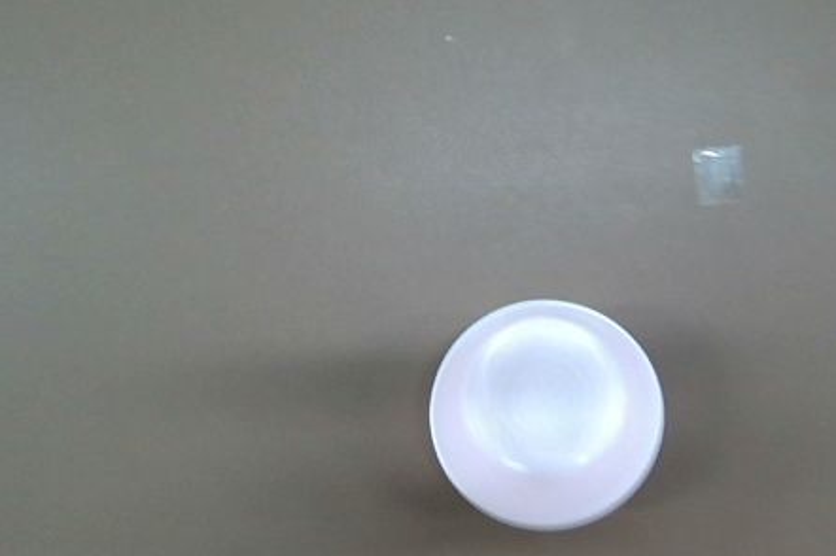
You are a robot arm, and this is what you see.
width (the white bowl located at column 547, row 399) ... 12.3 centimetres
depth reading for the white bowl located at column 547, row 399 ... 42.5 centimetres
